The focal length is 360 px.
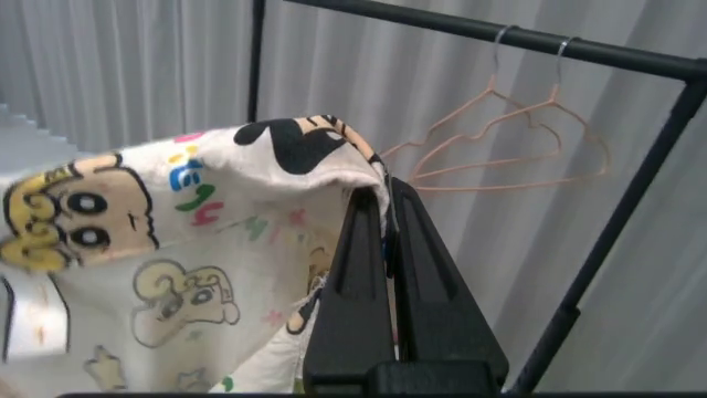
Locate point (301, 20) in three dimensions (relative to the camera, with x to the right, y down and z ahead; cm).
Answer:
(-16.9, -64.3, 129.5)

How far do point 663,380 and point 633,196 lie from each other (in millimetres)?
870

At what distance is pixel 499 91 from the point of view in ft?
3.357

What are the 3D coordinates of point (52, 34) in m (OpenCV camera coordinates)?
(-1.728, -0.960, 2.093)

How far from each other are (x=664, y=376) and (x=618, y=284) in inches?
11.54

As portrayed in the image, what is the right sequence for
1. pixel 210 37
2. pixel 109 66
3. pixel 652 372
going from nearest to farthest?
1. pixel 652 372
2. pixel 210 37
3. pixel 109 66

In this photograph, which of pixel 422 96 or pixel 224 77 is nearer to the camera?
pixel 422 96

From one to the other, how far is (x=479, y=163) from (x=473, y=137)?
8.2 centimetres

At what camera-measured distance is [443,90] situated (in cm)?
111.6

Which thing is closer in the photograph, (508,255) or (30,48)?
(508,255)

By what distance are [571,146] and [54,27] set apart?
104.88 inches

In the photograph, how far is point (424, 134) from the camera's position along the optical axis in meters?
1.187

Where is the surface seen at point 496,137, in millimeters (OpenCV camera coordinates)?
(445, -183, 1074)

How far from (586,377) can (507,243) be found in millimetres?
485

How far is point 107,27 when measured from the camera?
1.883m

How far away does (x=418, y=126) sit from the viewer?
3.921 ft

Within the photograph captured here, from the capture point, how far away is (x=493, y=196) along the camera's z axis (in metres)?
1.130

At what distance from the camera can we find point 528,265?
3.610 ft

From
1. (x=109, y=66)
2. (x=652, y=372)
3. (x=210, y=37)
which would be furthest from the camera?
(x=109, y=66)

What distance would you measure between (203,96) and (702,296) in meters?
1.855

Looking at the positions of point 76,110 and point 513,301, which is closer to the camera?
point 513,301

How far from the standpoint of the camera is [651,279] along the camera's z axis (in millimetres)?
958

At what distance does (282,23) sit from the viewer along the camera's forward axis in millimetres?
1337
